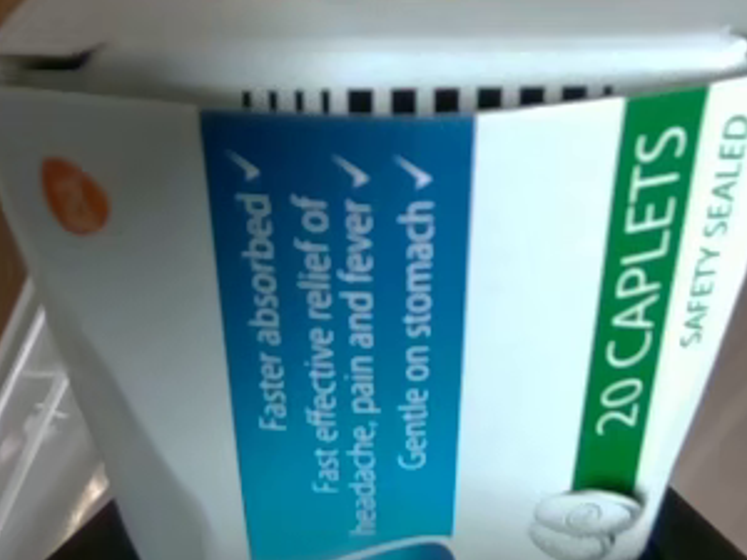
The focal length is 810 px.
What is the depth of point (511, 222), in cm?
5.0
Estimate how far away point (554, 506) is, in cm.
6.2
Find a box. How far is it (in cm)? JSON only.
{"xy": [387, 172], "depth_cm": 4.7}
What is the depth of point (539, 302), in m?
0.053
